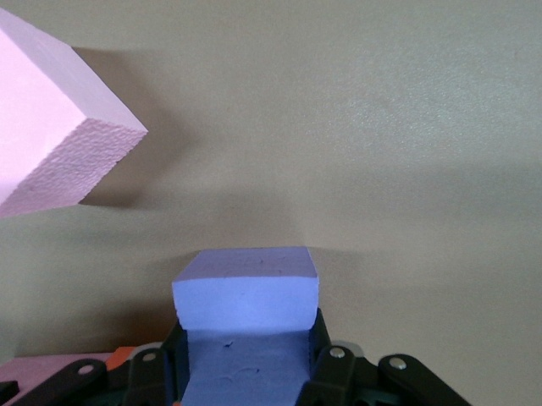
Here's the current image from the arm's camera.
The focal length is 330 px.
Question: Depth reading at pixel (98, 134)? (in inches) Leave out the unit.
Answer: 5.5

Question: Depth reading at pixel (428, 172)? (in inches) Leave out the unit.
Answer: 7.1

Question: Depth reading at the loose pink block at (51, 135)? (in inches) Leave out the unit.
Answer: 4.8

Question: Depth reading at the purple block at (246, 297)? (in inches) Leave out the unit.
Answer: 5.0

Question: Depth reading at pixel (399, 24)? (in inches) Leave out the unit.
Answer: 6.7

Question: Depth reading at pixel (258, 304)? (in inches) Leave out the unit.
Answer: 5.0

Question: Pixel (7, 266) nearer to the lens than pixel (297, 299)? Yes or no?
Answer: no

